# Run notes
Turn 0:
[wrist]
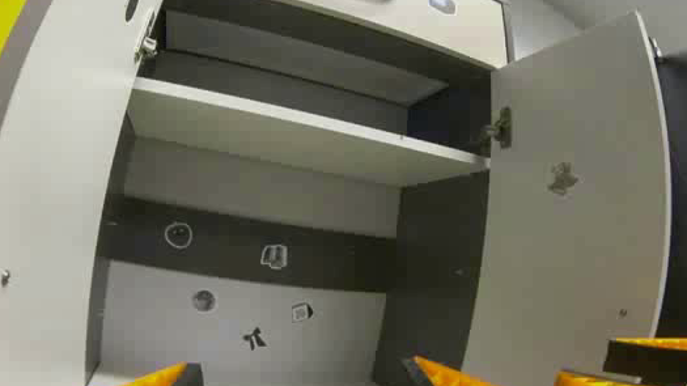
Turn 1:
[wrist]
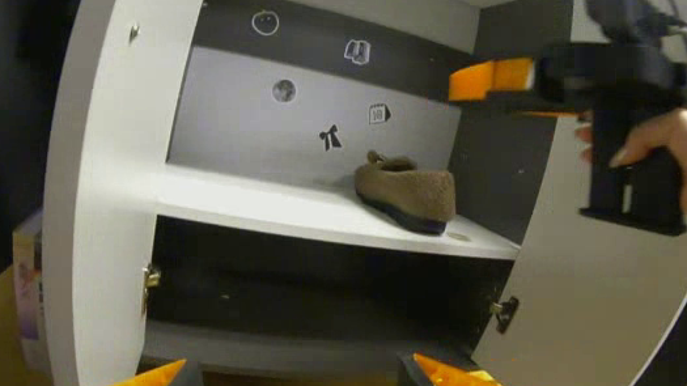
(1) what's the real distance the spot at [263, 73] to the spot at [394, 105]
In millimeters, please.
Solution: 237 millimeters
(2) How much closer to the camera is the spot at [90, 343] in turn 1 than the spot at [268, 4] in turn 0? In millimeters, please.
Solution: 272 millimeters
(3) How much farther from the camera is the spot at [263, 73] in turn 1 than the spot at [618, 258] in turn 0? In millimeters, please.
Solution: 316 millimeters
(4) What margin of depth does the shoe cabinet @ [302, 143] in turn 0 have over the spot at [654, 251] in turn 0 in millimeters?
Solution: 246 millimeters
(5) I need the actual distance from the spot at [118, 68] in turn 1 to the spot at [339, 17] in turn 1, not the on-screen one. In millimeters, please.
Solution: 571 millimeters
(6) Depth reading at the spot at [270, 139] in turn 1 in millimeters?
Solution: 682 millimeters
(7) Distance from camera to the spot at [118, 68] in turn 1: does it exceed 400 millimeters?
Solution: no
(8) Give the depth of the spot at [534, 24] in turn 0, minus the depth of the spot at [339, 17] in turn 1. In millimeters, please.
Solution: 1420 millimeters
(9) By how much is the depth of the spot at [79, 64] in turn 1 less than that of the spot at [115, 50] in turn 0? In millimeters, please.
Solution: 152 millimeters
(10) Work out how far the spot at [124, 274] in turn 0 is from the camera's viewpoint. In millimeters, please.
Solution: 600 millimeters
